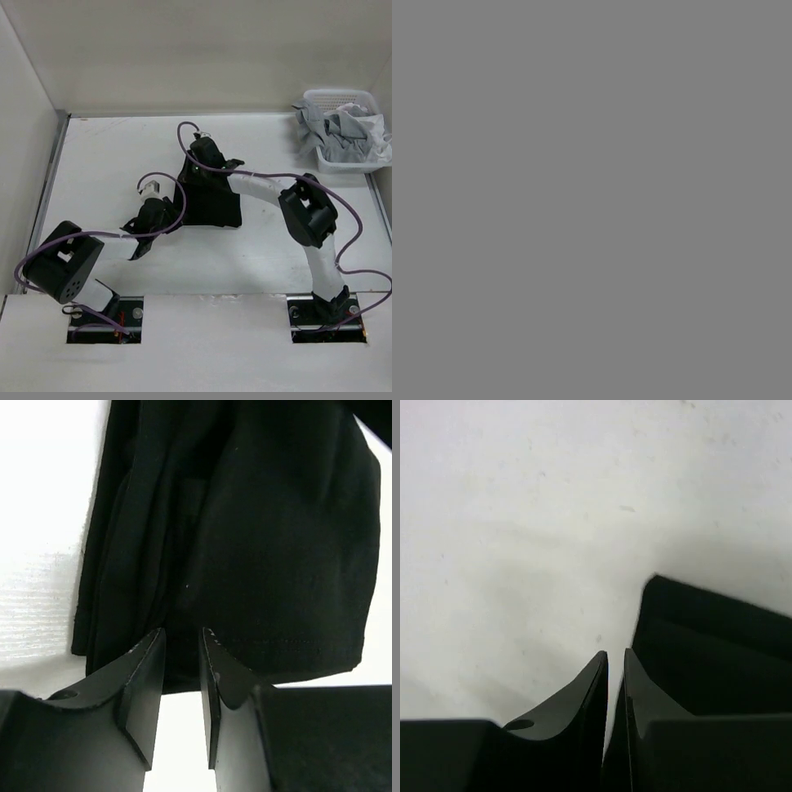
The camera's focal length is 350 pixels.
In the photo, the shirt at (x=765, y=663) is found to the right of the gripper.
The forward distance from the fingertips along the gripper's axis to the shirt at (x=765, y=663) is 0.6 centimetres.
